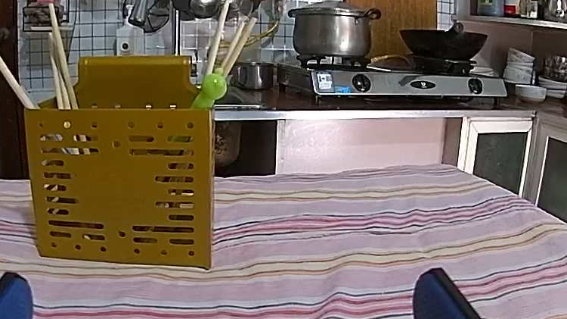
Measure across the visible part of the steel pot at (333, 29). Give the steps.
Actual span ~ 23.8 cm
Edge pixels: (293, 30), (371, 33)
Span in pixels = sqrt((371 - 293)**2 + (33 - 30)**2) = 78 px
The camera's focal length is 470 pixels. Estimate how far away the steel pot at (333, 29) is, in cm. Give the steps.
Distance = focal length * actual span / span in pixels = 470 * 23.8 / 78 = 143.4 cm
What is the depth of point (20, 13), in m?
1.546
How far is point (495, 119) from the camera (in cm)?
127.3
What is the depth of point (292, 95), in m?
1.385
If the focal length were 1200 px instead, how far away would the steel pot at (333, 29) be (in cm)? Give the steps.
Distance = focal length * actual span / span in pixels = 1200 * 23.8 / 78 = 366.2 cm
